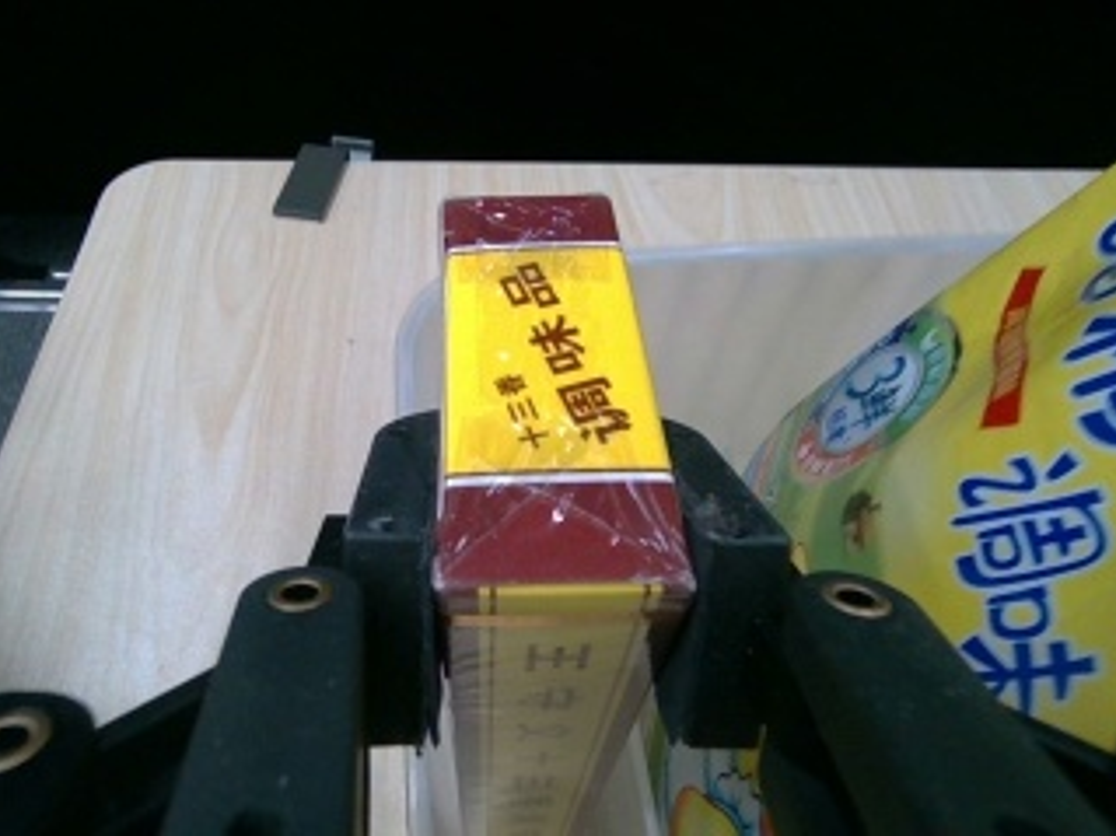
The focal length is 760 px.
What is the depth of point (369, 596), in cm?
7.4
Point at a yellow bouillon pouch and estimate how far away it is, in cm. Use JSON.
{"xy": [1009, 470], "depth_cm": 11.0}
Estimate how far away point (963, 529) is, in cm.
11.4
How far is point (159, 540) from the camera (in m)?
0.229
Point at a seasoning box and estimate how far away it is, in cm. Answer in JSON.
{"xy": [554, 407], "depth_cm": 8.2}
